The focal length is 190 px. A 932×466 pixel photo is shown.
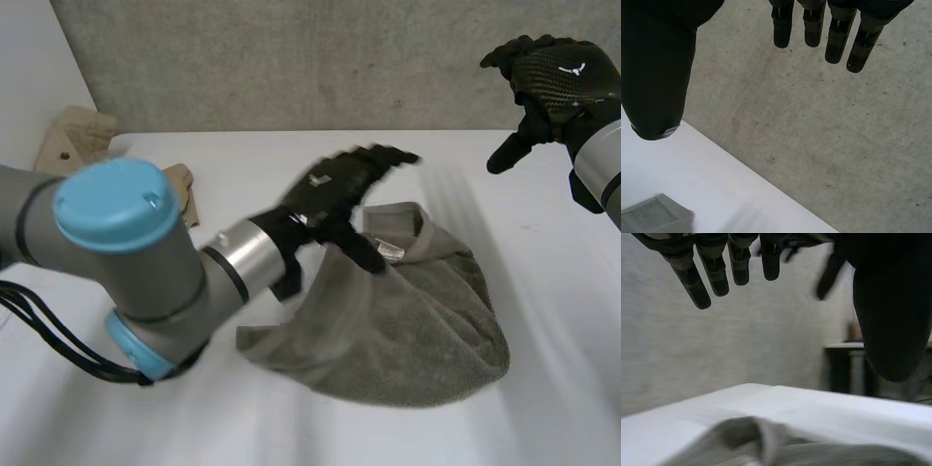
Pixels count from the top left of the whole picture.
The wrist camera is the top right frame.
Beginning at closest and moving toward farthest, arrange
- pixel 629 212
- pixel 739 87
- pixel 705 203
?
pixel 629 212
pixel 705 203
pixel 739 87

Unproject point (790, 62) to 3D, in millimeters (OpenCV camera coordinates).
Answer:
(54, -176, 643)

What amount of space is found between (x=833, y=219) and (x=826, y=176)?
14.1 centimetres

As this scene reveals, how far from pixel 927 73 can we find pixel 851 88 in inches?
8.15

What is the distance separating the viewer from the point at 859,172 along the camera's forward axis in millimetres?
591

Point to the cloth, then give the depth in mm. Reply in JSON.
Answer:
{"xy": [655, 216], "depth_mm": 324}

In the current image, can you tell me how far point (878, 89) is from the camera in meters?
0.574

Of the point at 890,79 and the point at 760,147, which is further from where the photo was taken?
the point at 760,147

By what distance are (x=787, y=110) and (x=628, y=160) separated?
0.446m

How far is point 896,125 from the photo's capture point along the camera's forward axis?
1.843ft

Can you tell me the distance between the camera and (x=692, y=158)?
54.1 centimetres

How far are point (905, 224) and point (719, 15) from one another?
0.924m

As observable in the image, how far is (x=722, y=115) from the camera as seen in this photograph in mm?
712

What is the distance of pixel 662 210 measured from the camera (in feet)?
1.118

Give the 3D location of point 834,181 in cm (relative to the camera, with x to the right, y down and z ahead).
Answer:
(19.1, 21.3, 61.1)

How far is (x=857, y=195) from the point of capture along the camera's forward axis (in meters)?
0.593

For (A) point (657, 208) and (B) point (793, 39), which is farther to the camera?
(B) point (793, 39)

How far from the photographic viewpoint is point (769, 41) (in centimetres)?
66.1
